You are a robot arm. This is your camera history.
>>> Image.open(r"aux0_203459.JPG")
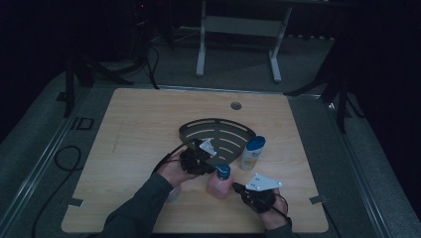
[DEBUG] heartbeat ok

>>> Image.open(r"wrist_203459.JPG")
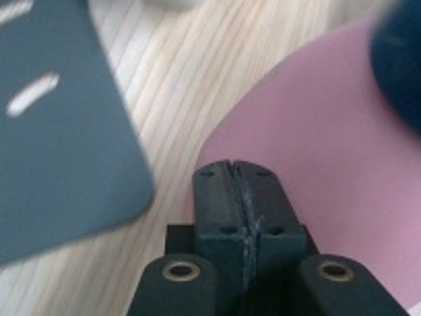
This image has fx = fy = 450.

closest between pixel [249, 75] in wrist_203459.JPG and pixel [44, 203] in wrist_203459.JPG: Pixel [44, 203] in wrist_203459.JPG.
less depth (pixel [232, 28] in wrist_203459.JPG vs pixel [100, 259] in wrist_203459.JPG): Pixel [100, 259] in wrist_203459.JPG.
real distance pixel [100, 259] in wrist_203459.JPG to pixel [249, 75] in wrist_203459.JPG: 10.4 cm.
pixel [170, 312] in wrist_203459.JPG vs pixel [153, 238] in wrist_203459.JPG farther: Pixel [153, 238] in wrist_203459.JPG.
